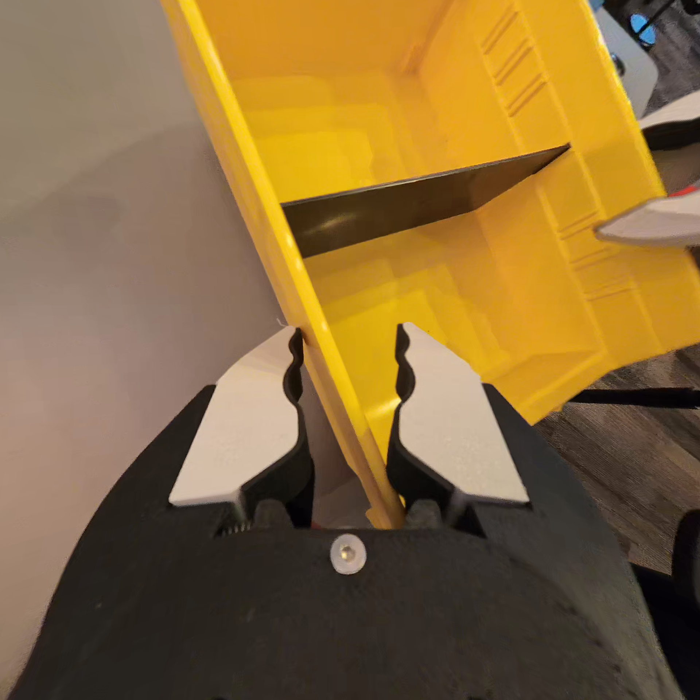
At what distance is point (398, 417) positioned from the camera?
0.260 feet

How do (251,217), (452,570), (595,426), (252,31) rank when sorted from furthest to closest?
(595,426) > (252,31) > (251,217) > (452,570)

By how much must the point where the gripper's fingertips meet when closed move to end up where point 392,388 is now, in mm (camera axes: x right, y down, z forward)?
(28, 36, 56)

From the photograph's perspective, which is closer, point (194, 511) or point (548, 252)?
point (194, 511)

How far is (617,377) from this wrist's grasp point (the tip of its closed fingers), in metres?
1.67

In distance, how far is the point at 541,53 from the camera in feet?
0.58

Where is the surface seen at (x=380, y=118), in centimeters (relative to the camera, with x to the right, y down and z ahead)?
(2.3, -17.3, 22.0)

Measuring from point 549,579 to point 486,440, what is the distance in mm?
29

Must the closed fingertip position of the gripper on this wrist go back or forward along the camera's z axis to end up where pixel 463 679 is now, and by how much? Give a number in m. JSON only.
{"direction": "back", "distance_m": 0.105}

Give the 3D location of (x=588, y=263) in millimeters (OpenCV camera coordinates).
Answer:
(157, -57, 193)

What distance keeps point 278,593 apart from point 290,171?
21.4cm

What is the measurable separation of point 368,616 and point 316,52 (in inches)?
10.90

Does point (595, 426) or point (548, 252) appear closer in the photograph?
point (548, 252)

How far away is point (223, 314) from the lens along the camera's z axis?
188mm

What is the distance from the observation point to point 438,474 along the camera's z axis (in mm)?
65

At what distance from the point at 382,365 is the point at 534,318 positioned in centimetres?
13.2

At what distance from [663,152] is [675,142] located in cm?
1.4

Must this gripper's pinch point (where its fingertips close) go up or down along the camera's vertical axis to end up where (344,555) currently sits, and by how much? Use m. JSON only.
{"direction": "down", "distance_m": 0.046}

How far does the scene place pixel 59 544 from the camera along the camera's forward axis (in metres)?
0.15

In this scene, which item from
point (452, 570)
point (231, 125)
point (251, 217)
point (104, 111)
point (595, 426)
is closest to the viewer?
point (452, 570)

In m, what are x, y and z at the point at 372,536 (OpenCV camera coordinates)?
(0.004, 0.032, 0.051)

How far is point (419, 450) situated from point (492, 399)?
0.100 feet

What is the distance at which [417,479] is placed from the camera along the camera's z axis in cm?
6.8

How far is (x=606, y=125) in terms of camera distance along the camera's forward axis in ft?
0.55

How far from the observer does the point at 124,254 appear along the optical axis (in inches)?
7.00

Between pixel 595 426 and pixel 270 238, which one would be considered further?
pixel 595 426

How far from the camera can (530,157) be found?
0.557 feet
